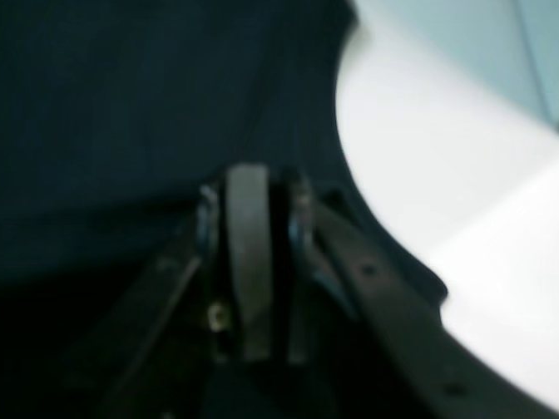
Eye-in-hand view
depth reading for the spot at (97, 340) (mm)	66
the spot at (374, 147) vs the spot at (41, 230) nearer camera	spot at (41, 230)
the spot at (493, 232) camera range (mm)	228
